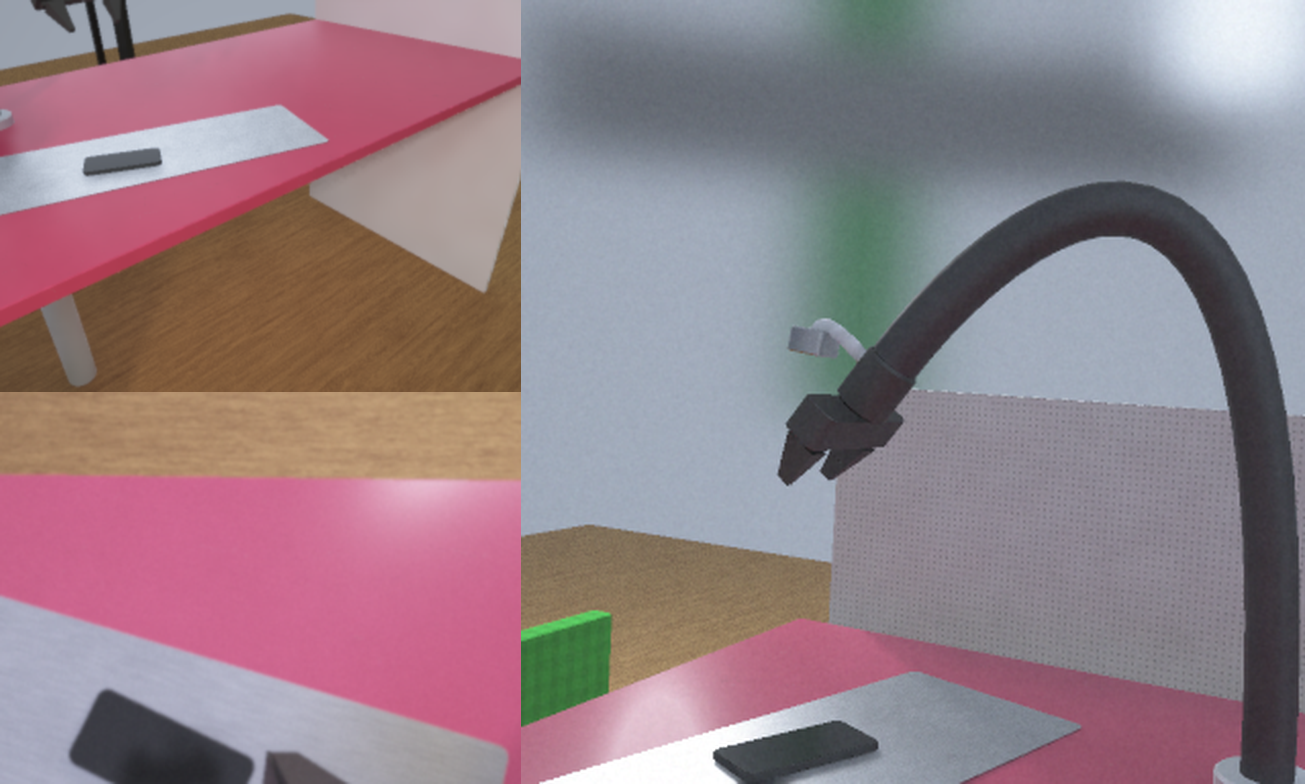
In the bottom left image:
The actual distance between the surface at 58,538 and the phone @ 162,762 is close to 220 mm.
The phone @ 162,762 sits 315 mm from the camera.
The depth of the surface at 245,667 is 367 mm.
